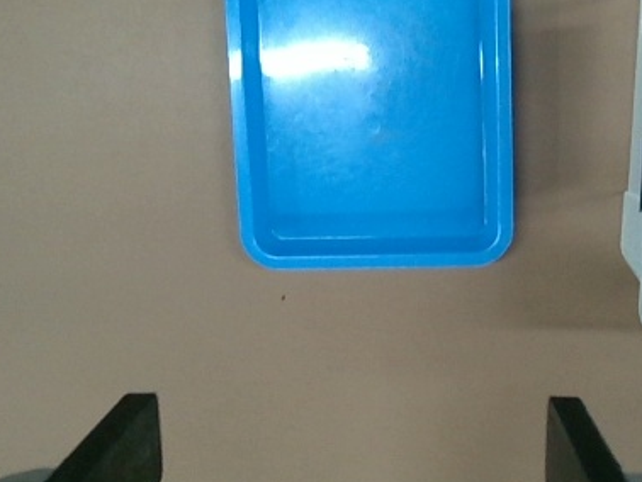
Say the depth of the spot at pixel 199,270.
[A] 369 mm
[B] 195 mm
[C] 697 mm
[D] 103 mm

C

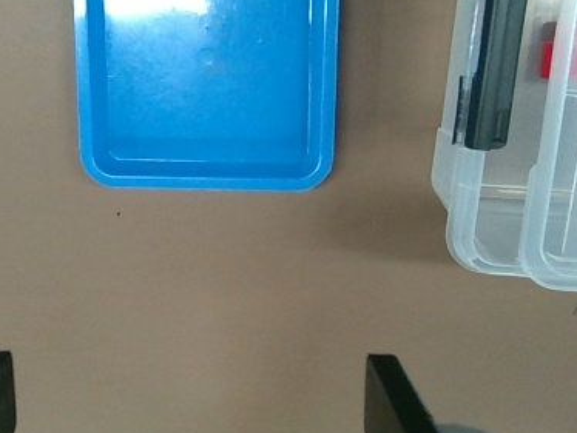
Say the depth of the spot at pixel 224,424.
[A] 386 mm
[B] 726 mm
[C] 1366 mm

B

